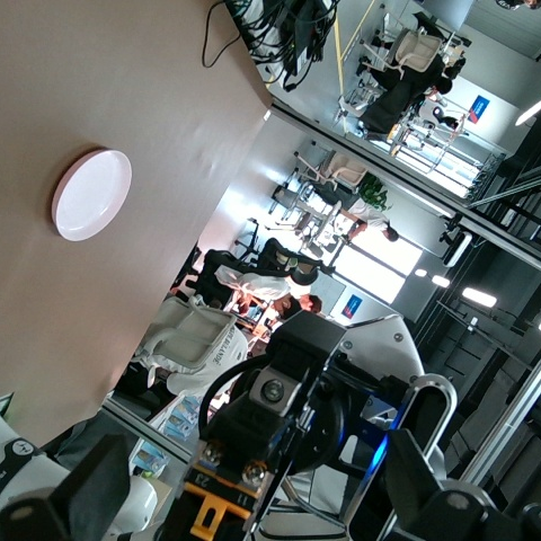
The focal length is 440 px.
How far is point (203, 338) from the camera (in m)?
2.529
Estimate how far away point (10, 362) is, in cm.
87.8
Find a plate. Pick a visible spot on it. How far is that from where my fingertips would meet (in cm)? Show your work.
Where the fingertips would meet: at (260, 440), depth ≈ 16.4 cm
Plate: at (92, 191), depth ≈ 79.2 cm
Forward = object depth - fingertip depth = 79.2 - 16.4 = 62.8 cm
Right of the fingertips ≈ -34.4 cm
Down from the fingertips ≈ -21.6 cm
Total distance = √(forward² + right² + down²) = √(62.8² + (-34.4)² + (-21.6)²) = 74.8 cm
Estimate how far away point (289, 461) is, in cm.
24.0
